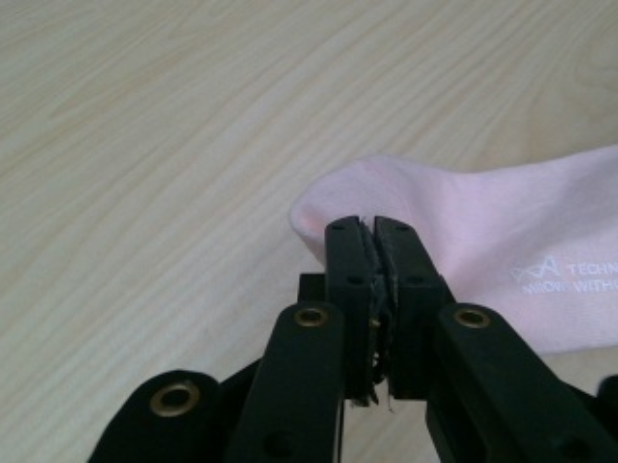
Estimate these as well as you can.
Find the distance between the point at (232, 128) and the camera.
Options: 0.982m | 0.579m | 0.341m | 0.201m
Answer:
0.201m
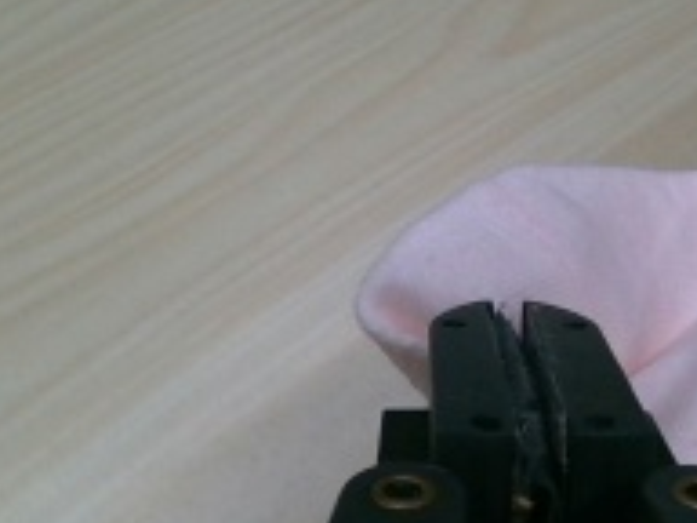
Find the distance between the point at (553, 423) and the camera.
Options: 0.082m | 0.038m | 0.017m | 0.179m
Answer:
0.082m
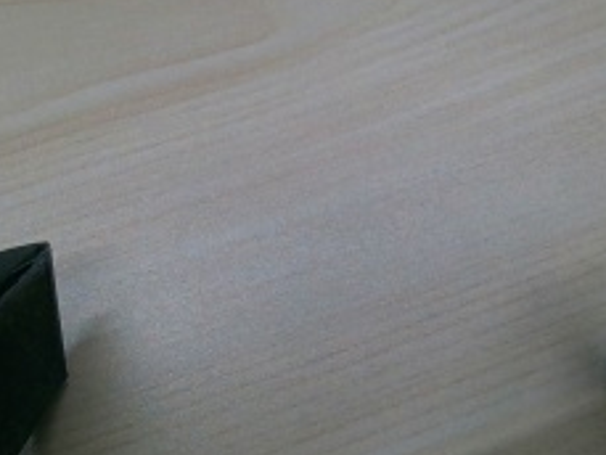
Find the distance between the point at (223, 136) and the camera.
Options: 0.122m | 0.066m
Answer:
0.122m
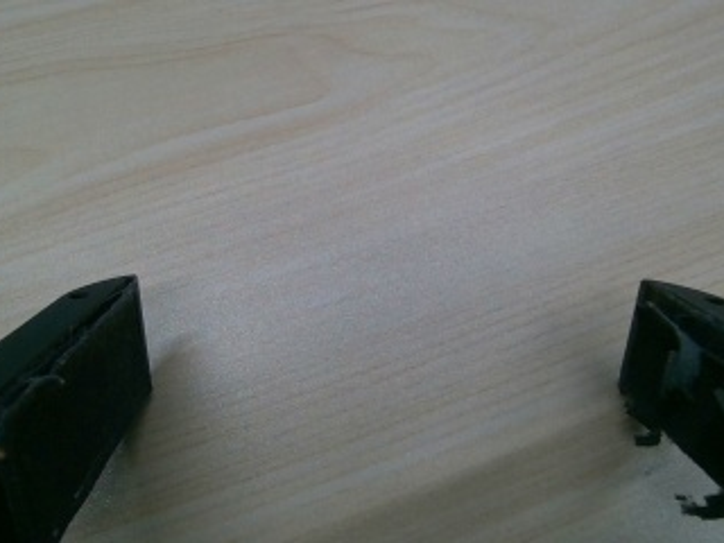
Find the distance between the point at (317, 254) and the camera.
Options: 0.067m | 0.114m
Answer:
0.114m
